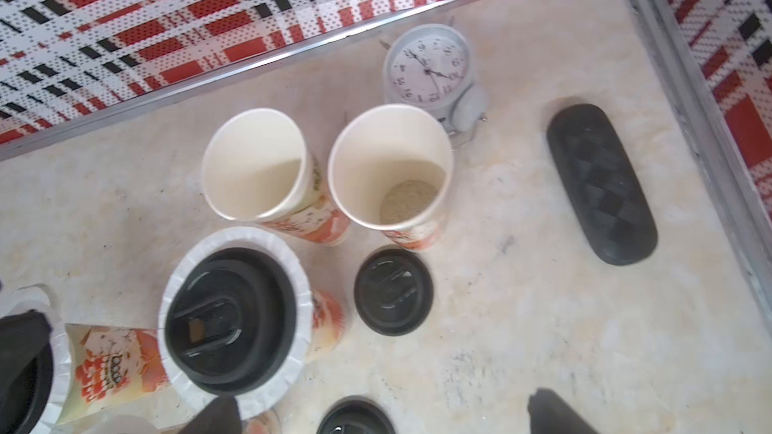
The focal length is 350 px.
Input: If the black round plastic lid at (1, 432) were shoved to the right across the picture, would it head toward the middle or the edge?
Output: The middle
Input: From the camera's view, which way should the gripper move to get away from the black round plastic lid: left or right?
Output: Right
